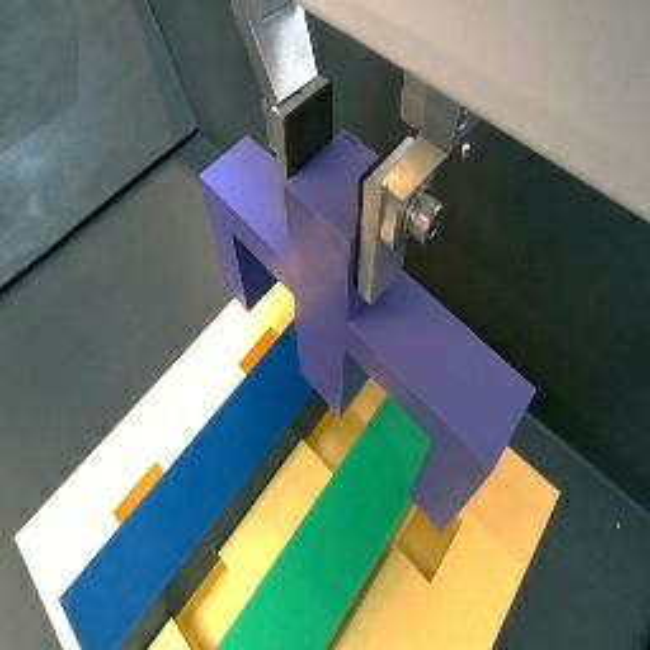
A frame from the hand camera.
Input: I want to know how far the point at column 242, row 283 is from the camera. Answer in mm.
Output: 234
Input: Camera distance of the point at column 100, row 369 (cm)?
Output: 34.8
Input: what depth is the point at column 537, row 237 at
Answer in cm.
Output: 24.9
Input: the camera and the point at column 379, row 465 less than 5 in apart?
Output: No.
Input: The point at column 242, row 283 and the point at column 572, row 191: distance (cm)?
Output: 19.2
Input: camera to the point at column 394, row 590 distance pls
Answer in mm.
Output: 212
